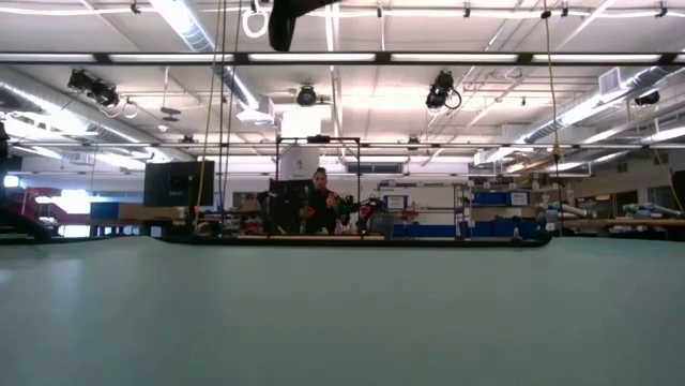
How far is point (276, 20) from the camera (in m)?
0.45
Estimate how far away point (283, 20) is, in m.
0.46
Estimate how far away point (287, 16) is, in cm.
43.5
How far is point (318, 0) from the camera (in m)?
0.42
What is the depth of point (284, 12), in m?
0.43
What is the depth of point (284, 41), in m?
0.46
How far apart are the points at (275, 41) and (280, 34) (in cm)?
1.3
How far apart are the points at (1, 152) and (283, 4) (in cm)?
37.3
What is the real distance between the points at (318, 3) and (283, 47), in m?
0.07
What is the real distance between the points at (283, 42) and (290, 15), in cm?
3.6
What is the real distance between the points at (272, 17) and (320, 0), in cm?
7.0
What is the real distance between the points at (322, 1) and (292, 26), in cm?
8.5
